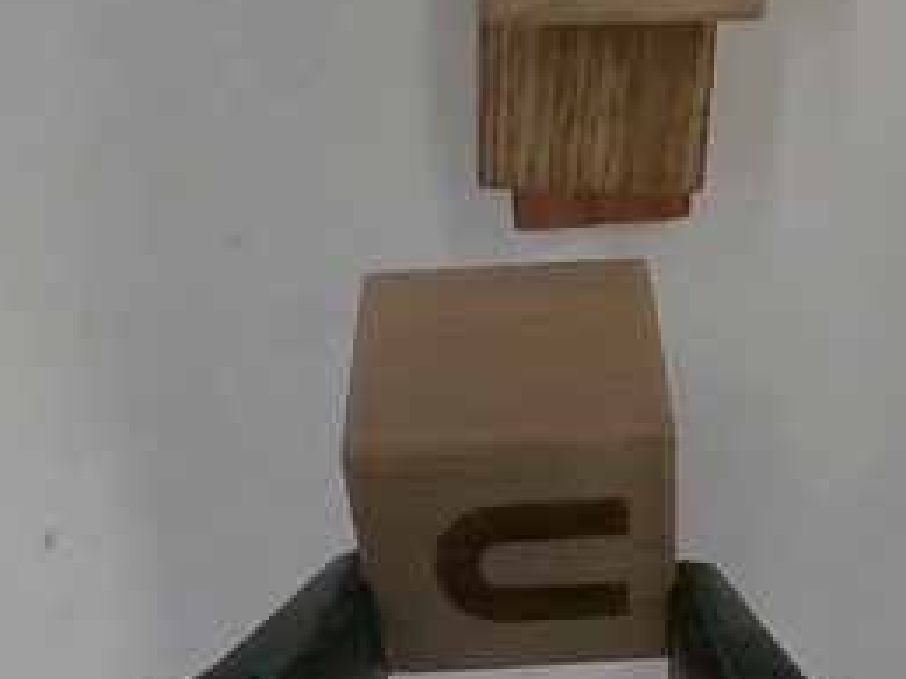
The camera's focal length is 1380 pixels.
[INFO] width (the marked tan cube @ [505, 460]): 1.2 inches
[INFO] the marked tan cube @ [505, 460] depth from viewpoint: 5.1 inches
